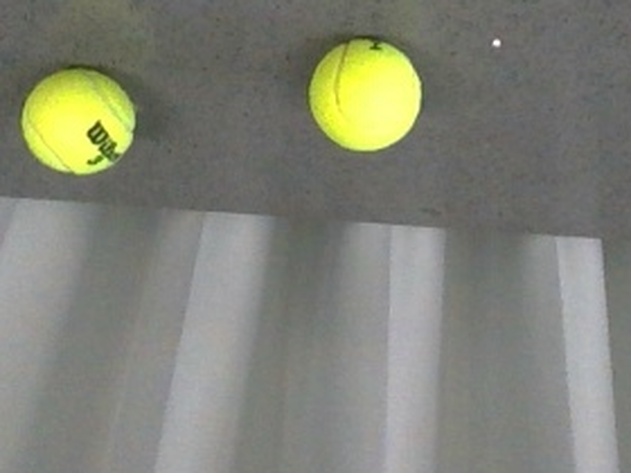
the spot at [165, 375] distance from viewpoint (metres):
0.709
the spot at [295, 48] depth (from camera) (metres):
0.562
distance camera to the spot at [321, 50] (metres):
0.560
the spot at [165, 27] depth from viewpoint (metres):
0.561
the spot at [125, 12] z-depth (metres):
0.552
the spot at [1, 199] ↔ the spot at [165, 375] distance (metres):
0.220
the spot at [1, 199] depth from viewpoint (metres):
0.793
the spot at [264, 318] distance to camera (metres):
0.734
